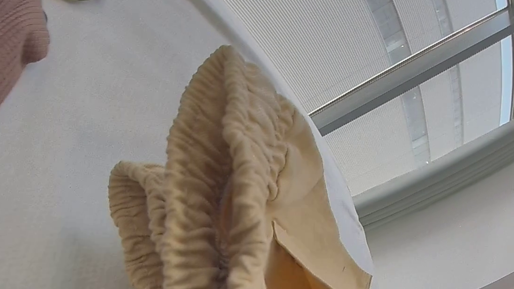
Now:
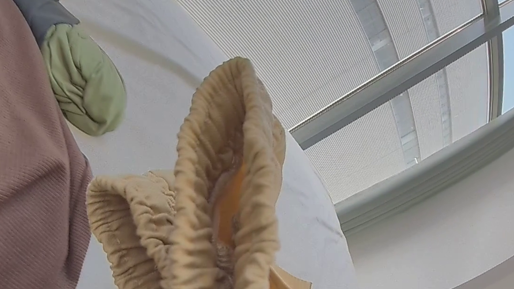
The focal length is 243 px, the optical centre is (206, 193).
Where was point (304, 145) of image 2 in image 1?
[321, 131]
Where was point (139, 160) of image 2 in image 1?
[133, 47]
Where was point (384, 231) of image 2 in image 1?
[401, 230]
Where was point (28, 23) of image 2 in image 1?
out of view
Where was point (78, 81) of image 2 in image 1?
out of view
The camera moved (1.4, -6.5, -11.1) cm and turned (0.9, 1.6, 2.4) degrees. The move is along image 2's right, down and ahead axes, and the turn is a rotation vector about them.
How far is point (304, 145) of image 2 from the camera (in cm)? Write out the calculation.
Match in image 1: (321, 131)
Lens distortion: too large to triangulate
Estimated depth ~ 144.2 cm
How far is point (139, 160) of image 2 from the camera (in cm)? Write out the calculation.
Match in image 1: (133, 47)
Lens distortion: too large to triangulate
Estimated depth ~ 27.0 cm
